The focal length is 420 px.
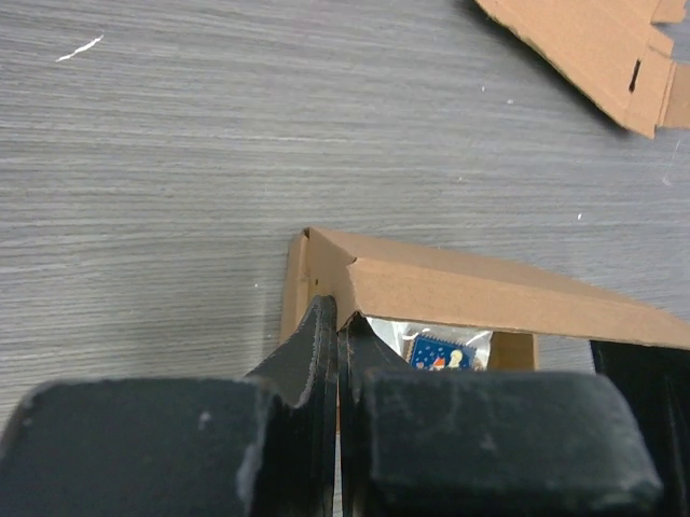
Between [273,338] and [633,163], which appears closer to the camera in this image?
[273,338]

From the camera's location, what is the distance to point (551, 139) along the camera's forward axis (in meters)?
0.290

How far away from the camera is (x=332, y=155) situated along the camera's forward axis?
0.781 feet

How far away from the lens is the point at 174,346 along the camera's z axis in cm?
19.4

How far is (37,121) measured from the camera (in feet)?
0.642

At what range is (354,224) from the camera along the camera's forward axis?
0.233 meters

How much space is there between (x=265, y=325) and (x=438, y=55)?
0.674 ft

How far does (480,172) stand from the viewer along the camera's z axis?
266 millimetres

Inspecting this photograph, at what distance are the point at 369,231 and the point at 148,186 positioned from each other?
4.52 inches

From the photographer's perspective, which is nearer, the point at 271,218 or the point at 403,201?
the point at 271,218

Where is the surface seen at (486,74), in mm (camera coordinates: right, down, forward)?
(95, -126, 285)

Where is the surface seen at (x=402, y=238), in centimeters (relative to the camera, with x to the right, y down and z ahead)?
(3.2, -1.3, 23.9)

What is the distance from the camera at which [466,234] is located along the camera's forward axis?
254 millimetres

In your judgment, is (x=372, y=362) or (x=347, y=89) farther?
(x=347, y=89)

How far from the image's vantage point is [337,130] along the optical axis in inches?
9.53

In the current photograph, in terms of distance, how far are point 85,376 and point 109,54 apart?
6.21 inches

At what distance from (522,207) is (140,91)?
0.231 meters

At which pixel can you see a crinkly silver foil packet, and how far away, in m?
[437, 350], 0.226 m
